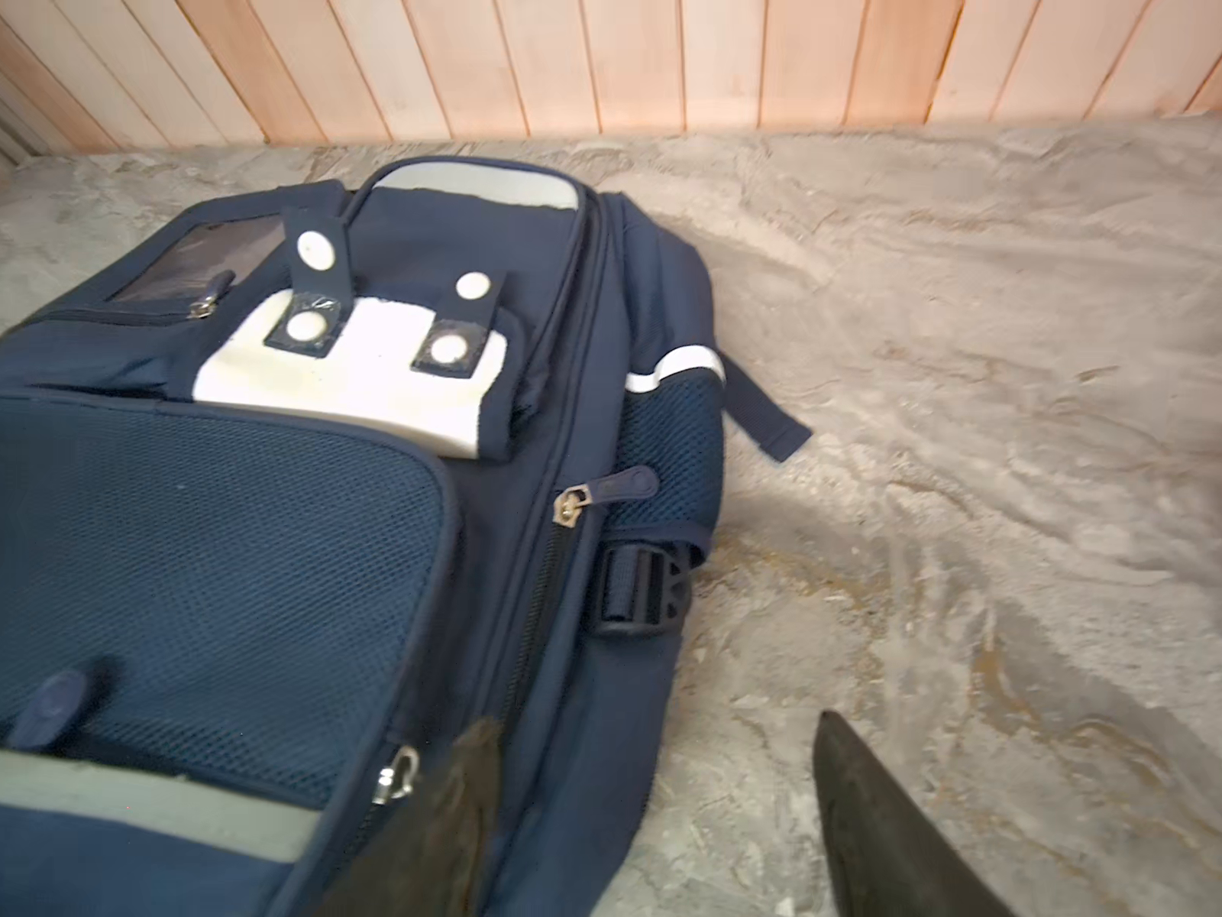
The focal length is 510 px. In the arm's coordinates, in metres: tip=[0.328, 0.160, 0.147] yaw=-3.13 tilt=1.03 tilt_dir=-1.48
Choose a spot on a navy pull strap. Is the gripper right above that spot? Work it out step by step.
Navy pull strap: at (773, 428)
Going straight down, the gripper lands at: (694, 768)
Gap right in the picture ~ 0.051 m
Gap up in the picture ~ 0.149 m
Picture right, in the arm's axes = (cos(yaw), sin(yaw)) = (cos(-3.13), sin(-3.13)) = (-1.000, -0.012)
Picture up, in the arm's axes = (-sin(yaw), cos(yaw)) = (0.012, -1.000)
Move = gap right * picture right + gap up * picture up = 0.051 * (-1.000, -0.012) + 0.149 * (0.012, -1.000) = (-0.049, -0.150) m
Target = tip + move = (0.328, 0.160) + (-0.049, -0.150) = (0.279, 0.010) m
Length of the move = sqrt((-0.049)**2 + (-0.150)**2) = 0.158 m
Lined up (within 0.02 m)? 0.158 >= 0.02, so no
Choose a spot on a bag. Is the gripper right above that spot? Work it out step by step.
Bag: at (340, 463)
Going straight down, the gripper lands at: (694, 768)
Gap right in the picture ~ -0.108 m
Gap up in the picture ~ 0.081 m
Picture right, in the arm's axes = (cos(yaw), sin(yaw)) = (cos(-3.13), sin(-3.13)) = (-1.000, -0.012)
Picture up, in the arm's axes = (-sin(yaw), cos(yaw)) = (0.012, -1.000)
Move = gap right * picture right + gap up * picture up = -0.108 * (-1.000, -0.012) + 0.081 * (0.012, -1.000) = (0.109, -0.080) m
Target = tip + move = (0.328, 0.160) + (0.109, -0.080) = (0.437, 0.080) m
Length of the move = sqrt(0.109**2 + (-0.080)**2) = 0.135 m
Lined up (within 0.02 m)? 0.135 >= 0.02, so no
